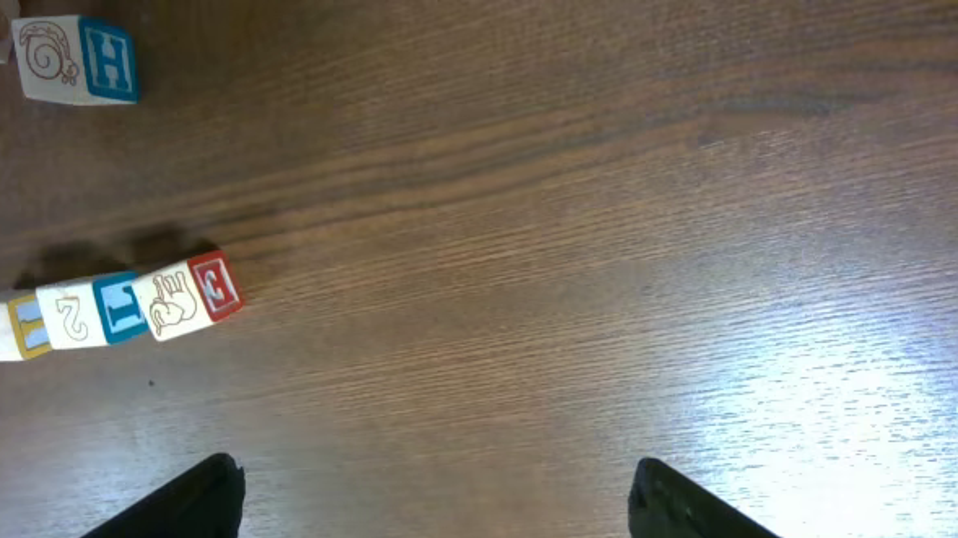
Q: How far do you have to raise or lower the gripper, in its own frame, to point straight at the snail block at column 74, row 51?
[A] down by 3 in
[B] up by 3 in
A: B
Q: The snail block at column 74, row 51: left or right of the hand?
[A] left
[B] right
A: A
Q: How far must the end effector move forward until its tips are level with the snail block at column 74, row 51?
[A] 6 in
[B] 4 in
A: A
